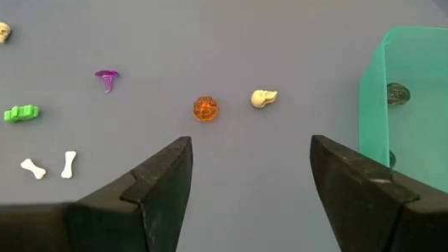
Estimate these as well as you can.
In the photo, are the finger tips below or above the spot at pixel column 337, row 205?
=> above
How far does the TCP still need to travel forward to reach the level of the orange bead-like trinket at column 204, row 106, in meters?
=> approx. 0.146 m
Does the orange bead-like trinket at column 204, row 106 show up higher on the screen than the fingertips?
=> yes
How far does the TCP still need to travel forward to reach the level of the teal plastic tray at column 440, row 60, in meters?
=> approx. 0.136 m
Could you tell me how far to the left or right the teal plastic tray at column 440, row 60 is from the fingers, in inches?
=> right 6.8 in
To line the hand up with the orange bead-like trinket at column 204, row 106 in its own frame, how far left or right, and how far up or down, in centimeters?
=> left 3.0 cm, then down 3.5 cm
